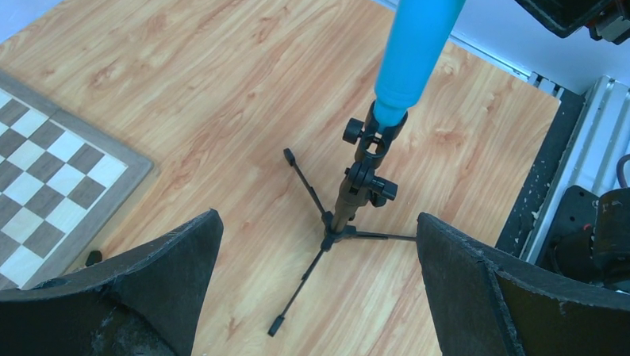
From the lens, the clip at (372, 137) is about 24 cm away.
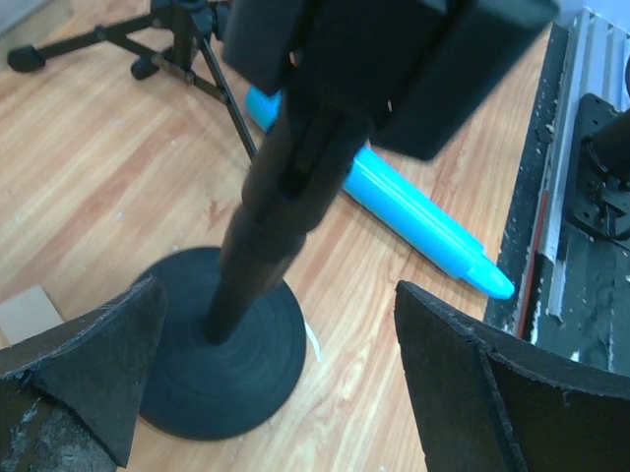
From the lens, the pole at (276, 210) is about 10 cm away.
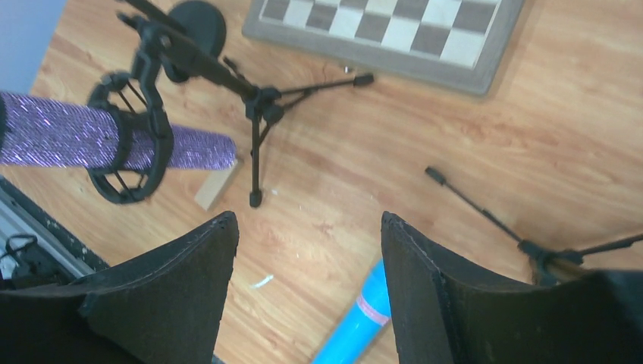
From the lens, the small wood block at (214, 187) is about 40 cm away.
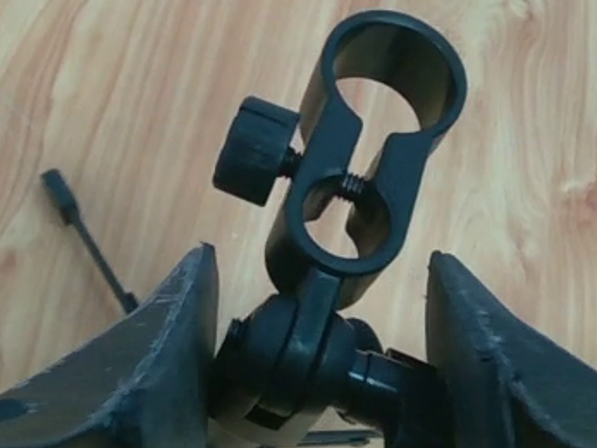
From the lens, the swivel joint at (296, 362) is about 12 cm away.
